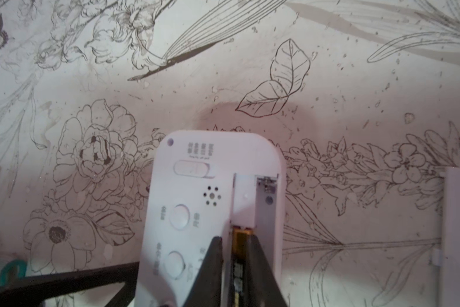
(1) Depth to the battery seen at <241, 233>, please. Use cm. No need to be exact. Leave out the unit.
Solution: 10
